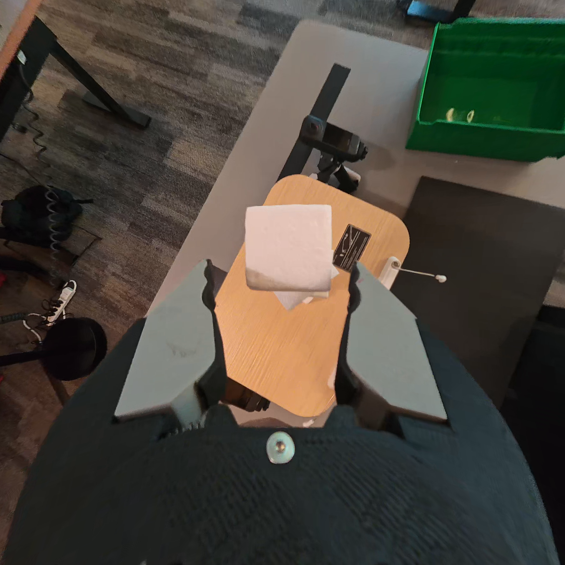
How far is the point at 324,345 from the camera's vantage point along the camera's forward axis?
364 millimetres

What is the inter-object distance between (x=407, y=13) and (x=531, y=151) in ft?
5.256

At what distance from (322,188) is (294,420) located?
0.482m

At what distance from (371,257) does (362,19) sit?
1.936 m

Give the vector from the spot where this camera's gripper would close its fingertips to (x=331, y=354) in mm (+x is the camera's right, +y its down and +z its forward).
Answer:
(75, 125, 210)

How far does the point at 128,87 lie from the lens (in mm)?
1655

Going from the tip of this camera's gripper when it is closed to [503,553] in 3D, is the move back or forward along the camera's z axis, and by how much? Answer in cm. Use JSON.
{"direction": "back", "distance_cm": 11.4}

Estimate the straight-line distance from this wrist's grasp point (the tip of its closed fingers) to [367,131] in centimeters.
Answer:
58.4

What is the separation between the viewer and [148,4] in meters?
1.698

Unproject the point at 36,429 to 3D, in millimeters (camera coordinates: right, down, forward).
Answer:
(-1543, 924, 1490)

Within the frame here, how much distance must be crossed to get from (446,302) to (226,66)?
1.942 m

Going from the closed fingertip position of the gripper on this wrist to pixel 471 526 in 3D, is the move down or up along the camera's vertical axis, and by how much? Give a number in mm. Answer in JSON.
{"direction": "down", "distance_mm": 56}

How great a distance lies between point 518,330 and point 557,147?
0.353m

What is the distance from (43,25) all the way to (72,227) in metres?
1.029

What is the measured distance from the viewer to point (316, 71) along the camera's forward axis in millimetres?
609

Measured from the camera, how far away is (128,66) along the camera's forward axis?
5.488ft

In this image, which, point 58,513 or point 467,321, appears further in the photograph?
point 467,321

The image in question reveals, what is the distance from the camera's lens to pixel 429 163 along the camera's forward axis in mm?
543

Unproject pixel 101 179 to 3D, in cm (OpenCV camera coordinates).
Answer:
(-123.5, -70.2, 161.4)

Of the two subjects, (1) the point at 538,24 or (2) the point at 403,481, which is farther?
(1) the point at 538,24

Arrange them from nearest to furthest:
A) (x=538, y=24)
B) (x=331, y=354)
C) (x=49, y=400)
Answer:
(x=331, y=354) → (x=538, y=24) → (x=49, y=400)

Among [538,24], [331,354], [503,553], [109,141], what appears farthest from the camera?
[109,141]

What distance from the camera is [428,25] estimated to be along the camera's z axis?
1.384 metres

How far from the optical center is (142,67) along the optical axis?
1.655 meters

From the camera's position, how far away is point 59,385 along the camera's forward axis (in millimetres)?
1499

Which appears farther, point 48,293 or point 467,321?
point 48,293

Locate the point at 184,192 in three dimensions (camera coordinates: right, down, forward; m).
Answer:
(-0.629, -0.579, 1.516)
